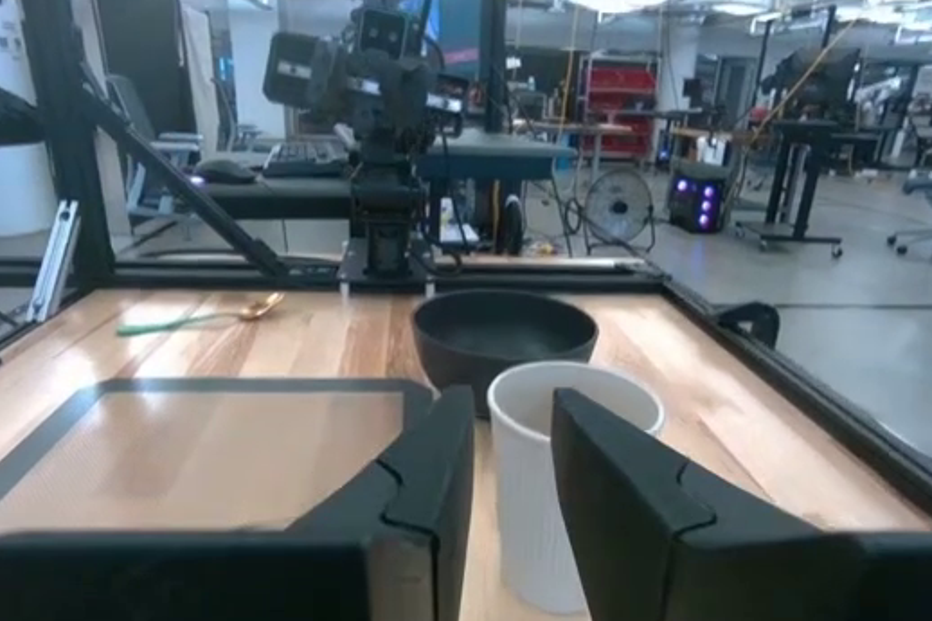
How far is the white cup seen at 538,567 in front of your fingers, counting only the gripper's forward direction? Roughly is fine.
13 cm ahead.

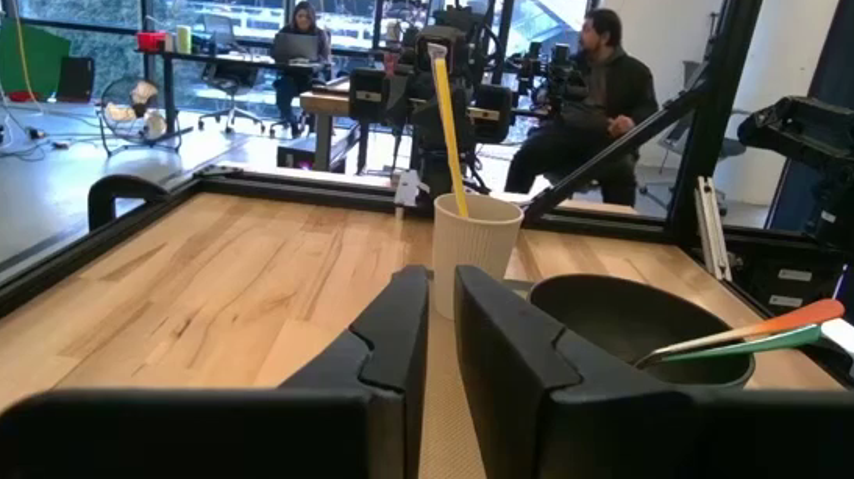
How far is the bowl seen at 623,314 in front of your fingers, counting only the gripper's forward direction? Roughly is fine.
26 cm ahead.

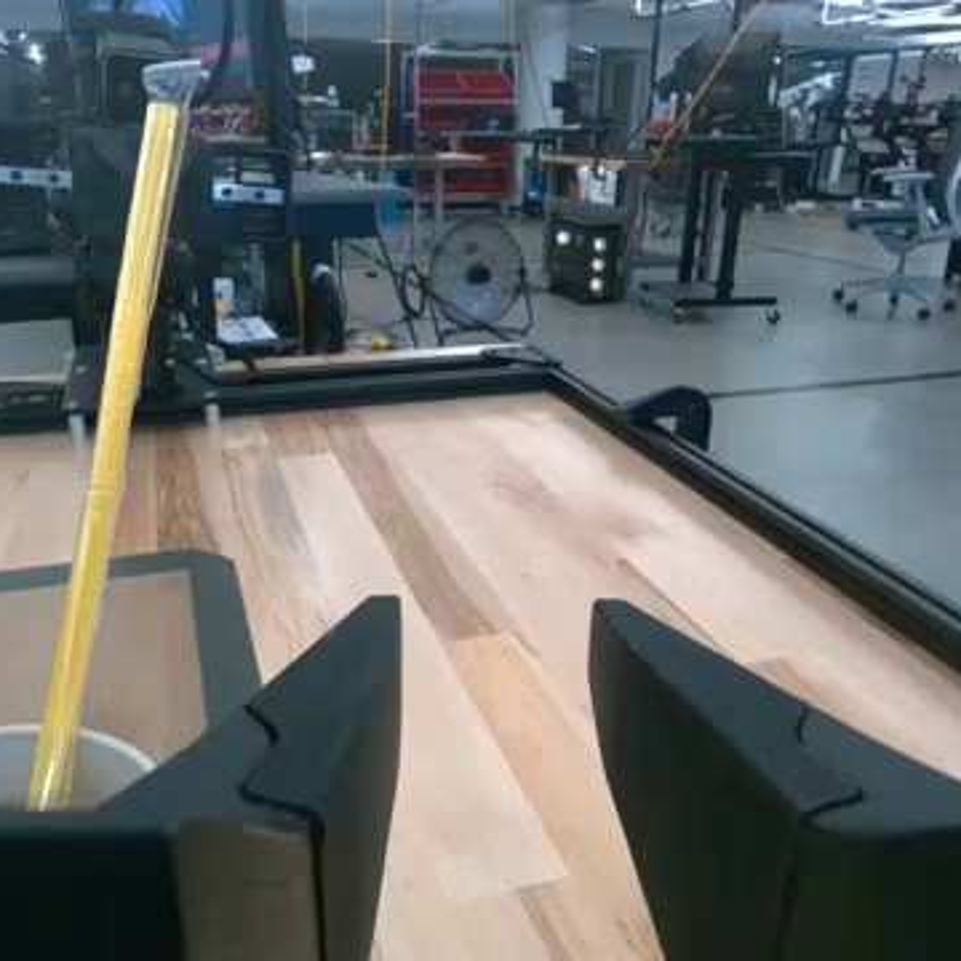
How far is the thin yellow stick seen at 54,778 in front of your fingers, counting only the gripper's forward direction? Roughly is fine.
6 cm ahead.

